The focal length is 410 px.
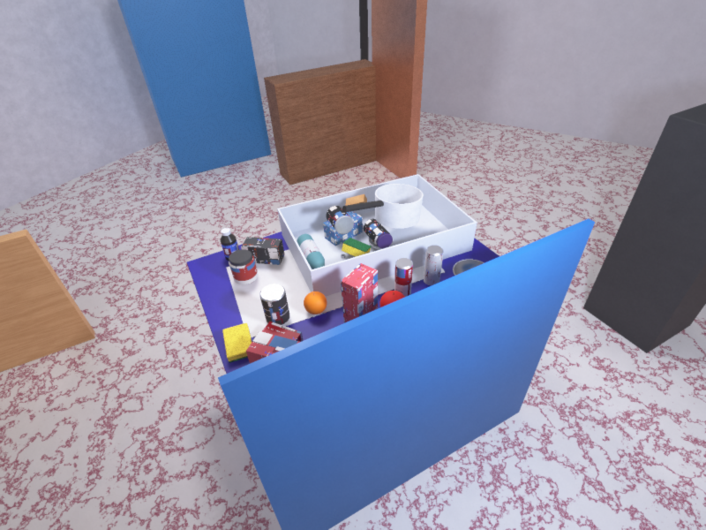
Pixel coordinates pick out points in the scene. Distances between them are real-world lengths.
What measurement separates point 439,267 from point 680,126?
41.02 inches

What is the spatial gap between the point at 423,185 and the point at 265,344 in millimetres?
948

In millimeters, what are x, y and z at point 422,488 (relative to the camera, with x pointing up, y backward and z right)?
(-802, -1460, 248)

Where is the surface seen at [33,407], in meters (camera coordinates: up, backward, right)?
(-0.625, -1.784, -1.398)

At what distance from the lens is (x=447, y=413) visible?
1.32 meters

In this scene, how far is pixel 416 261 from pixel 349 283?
1.211 feet

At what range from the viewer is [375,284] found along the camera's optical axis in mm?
1169

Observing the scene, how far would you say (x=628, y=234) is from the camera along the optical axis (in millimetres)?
1753

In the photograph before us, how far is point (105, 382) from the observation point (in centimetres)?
187.2

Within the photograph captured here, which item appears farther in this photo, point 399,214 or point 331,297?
point 399,214

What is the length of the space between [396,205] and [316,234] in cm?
36.2

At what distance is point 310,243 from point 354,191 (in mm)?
311

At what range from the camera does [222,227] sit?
111.33 inches

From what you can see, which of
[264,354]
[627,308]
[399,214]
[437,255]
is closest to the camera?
[264,354]

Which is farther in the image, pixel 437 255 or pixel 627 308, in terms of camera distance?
pixel 627 308

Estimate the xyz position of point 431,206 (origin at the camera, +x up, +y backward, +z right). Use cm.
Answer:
(23.8, -164.8, 31.6)

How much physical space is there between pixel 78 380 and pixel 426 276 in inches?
66.44

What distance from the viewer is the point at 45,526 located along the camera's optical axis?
1.42 metres

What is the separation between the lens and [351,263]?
1.28 metres

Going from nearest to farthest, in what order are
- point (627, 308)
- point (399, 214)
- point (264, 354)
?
point (264, 354) → point (399, 214) → point (627, 308)

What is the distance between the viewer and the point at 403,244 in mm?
1318

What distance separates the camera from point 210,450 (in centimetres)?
160.3
